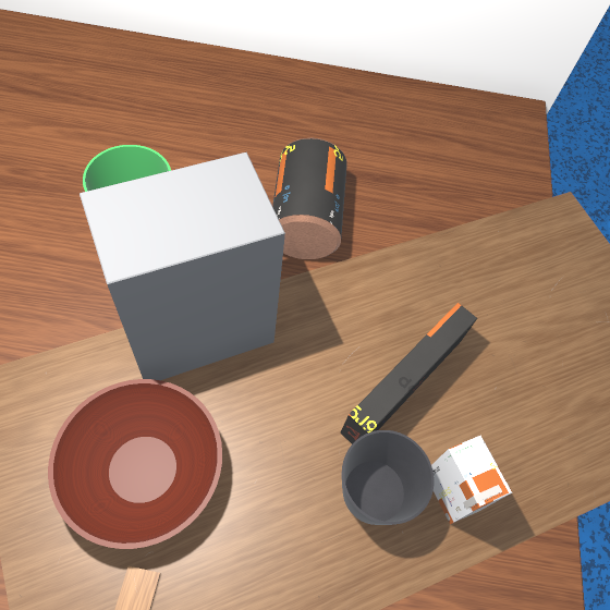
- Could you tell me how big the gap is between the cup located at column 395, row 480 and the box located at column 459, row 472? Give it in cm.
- roughly 1.3cm
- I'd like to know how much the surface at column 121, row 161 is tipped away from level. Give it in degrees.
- roughly 90 degrees
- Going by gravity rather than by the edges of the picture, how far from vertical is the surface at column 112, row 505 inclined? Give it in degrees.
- roughly 54 degrees
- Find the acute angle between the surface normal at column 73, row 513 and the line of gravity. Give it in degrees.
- roughly 54 degrees
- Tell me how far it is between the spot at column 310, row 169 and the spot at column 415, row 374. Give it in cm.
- roughly 23.2cm
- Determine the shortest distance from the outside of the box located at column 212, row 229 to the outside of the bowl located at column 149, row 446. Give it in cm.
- roughly 0.9cm
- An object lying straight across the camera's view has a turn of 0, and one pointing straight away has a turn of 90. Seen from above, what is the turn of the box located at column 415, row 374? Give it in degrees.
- roughly 46 degrees
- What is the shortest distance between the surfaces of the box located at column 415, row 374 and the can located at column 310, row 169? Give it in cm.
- roughly 12.9cm
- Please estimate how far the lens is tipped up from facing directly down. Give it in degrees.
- roughly 29 degrees
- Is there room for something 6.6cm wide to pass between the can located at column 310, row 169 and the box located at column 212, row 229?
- no
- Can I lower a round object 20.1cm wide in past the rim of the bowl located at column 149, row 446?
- no
